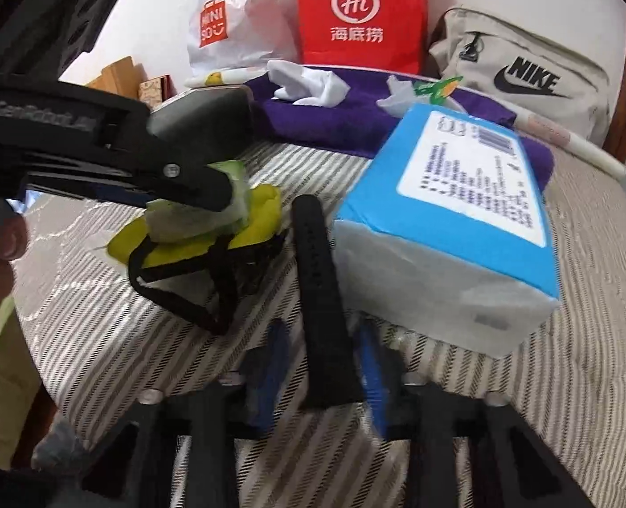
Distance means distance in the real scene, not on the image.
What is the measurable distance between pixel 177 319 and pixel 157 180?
0.08 metres

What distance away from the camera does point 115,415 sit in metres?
0.10

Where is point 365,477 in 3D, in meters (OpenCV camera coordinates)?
(0.020, 0.091, 0.082)

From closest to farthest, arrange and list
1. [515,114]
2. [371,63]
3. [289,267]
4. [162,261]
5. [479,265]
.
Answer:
1. [479,265]
2. [162,261]
3. [289,267]
4. [515,114]
5. [371,63]

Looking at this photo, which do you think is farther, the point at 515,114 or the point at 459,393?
the point at 515,114

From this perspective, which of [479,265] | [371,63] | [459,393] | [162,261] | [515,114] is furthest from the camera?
[371,63]

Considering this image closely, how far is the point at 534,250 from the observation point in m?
0.08

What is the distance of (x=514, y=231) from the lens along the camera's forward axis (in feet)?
0.27

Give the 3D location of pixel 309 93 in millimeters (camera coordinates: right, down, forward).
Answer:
(-5, -198, 297)

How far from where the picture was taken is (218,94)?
21.0cm

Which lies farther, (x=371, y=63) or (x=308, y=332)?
(x=371, y=63)

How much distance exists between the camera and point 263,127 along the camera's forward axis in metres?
0.25

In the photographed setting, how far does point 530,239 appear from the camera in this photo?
0.08m

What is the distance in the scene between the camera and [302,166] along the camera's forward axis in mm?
225

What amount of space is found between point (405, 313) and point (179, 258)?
0.355ft

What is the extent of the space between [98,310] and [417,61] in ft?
1.79

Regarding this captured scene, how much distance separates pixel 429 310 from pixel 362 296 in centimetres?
3.0

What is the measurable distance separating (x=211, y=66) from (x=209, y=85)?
4.3cm

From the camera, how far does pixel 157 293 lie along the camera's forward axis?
0.12 meters

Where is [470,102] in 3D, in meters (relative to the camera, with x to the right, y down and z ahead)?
(0.214, -0.210, 0.289)

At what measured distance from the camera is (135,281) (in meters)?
0.12

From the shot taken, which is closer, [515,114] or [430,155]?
[430,155]

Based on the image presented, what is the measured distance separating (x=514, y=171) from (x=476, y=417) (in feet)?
0.39
